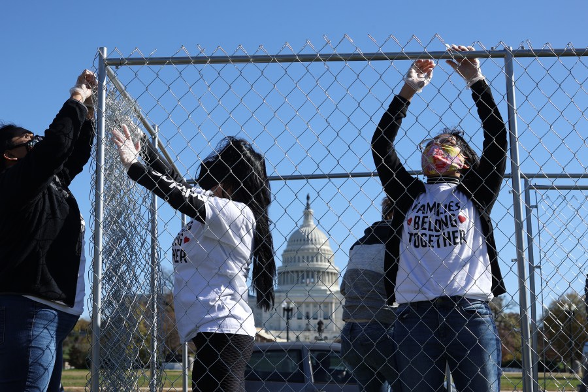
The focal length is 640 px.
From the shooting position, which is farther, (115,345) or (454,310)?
(115,345)

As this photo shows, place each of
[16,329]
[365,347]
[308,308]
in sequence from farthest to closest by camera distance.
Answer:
[308,308], [365,347], [16,329]

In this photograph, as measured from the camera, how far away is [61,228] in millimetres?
2850

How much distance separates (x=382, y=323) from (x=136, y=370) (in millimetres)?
1406

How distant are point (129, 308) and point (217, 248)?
0.84 meters

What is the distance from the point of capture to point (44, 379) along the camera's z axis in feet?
8.70

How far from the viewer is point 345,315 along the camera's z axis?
381cm

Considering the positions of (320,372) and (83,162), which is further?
(320,372)

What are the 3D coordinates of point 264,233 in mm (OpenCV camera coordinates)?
(-144, 185, 3174)

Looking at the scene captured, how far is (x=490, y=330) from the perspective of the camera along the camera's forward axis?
271cm

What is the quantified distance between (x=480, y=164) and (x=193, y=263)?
140 centimetres

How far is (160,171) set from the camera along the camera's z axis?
3551 millimetres

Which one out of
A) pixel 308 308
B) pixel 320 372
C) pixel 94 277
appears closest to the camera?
pixel 94 277

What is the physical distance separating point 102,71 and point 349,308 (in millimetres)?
1906

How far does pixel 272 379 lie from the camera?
7.04 metres

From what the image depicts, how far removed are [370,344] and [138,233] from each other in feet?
4.83

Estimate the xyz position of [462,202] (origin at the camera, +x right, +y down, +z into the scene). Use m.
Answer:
(0.77, 0.03, 2.93)

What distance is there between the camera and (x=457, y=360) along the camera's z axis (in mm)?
2707

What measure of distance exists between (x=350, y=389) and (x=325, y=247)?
56328 mm

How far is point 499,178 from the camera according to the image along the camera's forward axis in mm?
2926

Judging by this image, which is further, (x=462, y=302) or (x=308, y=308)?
(x=308, y=308)

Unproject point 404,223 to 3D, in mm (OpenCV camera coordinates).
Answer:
(513, 130, 2998)

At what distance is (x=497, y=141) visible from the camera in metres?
2.96
